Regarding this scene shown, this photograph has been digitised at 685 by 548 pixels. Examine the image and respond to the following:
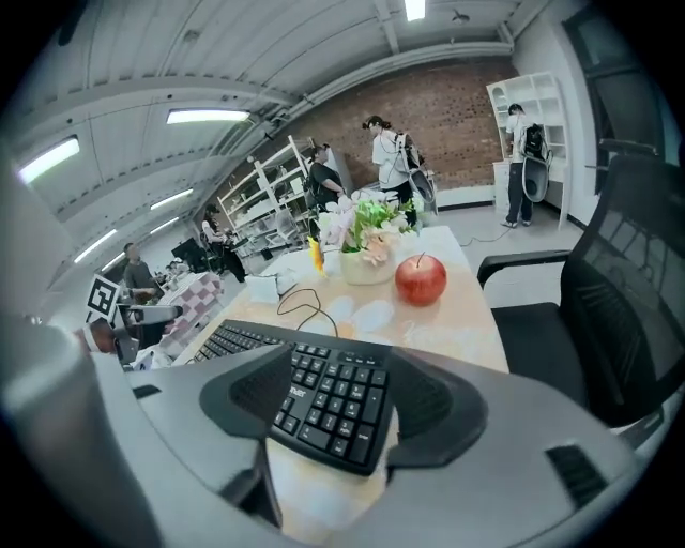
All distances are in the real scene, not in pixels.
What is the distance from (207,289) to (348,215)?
4.285 ft

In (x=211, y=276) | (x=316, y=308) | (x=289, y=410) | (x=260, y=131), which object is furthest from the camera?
(x=260, y=131)

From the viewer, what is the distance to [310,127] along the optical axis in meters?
2.503

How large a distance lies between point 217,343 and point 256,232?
4.131 m

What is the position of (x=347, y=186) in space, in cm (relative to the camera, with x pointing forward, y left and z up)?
(257.9, -13.2, 141.5)

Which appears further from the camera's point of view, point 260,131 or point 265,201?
point 265,201

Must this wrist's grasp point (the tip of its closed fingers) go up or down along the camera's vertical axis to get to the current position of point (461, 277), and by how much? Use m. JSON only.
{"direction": "up", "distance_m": 0.038}

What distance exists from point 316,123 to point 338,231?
3.453 meters

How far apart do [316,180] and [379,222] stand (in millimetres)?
1901

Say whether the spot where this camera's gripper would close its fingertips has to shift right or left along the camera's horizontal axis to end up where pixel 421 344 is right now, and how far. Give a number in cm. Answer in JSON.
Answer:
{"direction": "right", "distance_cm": 11.6}

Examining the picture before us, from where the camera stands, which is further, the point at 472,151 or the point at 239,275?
the point at 239,275

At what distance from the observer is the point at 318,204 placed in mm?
2028

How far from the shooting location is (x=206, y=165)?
2989 millimetres

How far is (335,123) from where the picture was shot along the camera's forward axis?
2.330 meters

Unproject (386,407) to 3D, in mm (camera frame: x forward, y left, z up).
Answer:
(127, -46, -135)

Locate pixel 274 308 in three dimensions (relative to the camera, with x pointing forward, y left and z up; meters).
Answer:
(0.385, 0.164, -0.099)

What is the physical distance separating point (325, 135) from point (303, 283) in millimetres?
3295

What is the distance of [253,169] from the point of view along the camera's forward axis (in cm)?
342.4

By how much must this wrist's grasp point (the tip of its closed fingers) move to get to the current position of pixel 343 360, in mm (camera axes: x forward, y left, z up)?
(82, -11, -62)

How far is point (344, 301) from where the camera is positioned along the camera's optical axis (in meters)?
0.322

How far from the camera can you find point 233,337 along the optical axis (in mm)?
297

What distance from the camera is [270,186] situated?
2900mm

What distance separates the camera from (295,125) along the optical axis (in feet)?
8.354

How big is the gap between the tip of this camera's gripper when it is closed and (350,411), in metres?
0.098

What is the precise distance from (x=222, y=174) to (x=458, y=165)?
5.922 meters

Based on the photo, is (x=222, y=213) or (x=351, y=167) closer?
(x=351, y=167)

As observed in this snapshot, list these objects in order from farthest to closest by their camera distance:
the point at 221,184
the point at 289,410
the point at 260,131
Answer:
the point at 221,184 > the point at 260,131 > the point at 289,410
